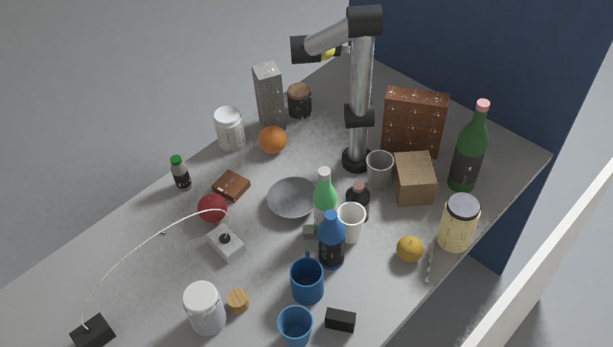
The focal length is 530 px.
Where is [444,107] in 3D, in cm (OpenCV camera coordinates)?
(36.4, -17.4, 139.8)

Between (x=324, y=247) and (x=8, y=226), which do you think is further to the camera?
(x=8, y=226)

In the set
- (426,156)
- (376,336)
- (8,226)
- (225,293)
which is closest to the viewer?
(376,336)

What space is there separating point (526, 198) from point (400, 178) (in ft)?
1.916

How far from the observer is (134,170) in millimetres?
2515

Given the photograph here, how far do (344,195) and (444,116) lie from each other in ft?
1.127

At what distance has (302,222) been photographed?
1.427m

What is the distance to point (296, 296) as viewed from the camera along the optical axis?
4.114ft

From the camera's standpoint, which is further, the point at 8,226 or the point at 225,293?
the point at 8,226

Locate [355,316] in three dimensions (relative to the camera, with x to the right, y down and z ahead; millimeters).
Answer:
(109, 321, 1191)

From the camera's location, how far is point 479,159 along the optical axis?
1.365 m

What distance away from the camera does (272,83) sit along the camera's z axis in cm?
150.5

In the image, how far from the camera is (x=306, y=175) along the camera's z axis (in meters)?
1.533

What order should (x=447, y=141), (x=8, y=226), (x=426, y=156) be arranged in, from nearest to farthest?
(x=426, y=156) → (x=447, y=141) → (x=8, y=226)

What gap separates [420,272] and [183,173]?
2.235 feet

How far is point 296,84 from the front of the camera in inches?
64.85

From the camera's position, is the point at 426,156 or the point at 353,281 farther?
the point at 426,156

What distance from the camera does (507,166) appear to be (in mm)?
1524

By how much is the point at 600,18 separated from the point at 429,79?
1.896 feet

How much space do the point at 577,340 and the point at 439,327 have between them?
0.484 m

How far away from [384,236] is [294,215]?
0.802 ft

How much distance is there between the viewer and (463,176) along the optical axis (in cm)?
141.4

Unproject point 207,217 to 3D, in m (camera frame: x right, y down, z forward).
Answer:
(-0.260, 0.115, 1.392)
